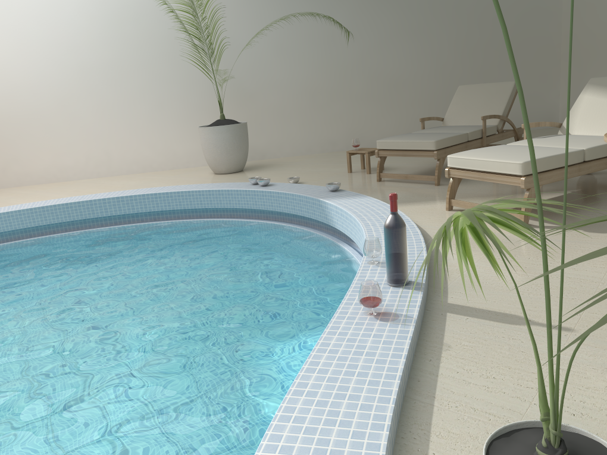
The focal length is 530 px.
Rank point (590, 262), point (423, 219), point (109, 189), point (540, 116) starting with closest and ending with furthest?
point (590, 262), point (423, 219), point (109, 189), point (540, 116)

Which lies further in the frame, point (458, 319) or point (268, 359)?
point (268, 359)

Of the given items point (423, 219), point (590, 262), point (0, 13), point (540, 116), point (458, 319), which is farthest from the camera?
point (540, 116)

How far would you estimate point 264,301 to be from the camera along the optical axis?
3334 mm

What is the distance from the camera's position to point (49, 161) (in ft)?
25.6

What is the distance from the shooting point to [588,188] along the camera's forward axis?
4.34 meters

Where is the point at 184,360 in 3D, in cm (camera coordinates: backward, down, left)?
(-268, 67, 61)

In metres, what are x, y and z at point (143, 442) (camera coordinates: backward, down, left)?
(-2.06, 0.84, 0.63)

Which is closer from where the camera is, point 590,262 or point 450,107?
point 590,262

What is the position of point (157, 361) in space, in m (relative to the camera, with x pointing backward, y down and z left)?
(-2.70, 0.68, 0.75)

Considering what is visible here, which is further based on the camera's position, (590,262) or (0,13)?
(0,13)

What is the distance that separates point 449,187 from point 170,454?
286 centimetres

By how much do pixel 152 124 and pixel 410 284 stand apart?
629 centimetres

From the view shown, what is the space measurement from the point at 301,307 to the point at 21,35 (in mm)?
6534

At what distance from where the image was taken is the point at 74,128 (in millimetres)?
7736

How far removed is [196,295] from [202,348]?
2.59 ft

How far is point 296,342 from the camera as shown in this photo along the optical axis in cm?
275

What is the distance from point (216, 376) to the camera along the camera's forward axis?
2.50m

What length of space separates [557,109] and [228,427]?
8278mm

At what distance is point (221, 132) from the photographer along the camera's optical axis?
6800 mm

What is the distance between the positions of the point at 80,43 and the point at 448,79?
5477 millimetres

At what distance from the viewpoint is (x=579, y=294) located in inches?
93.9

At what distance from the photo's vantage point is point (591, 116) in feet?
14.2
